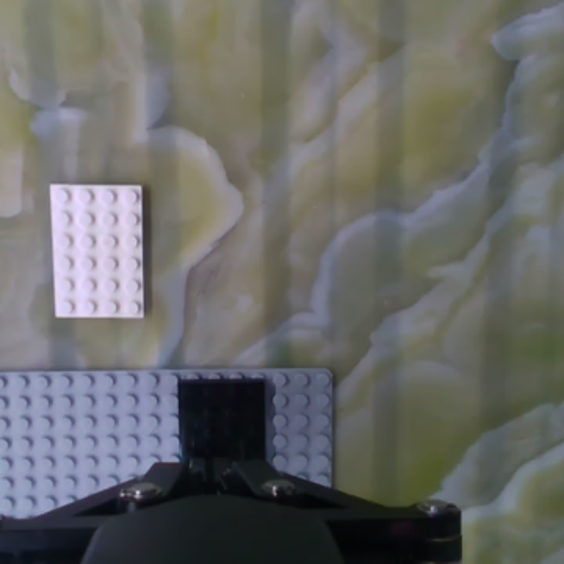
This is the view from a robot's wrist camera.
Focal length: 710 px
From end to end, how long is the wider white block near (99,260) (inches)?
1.9 inches.
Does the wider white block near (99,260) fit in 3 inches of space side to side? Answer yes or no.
Yes.
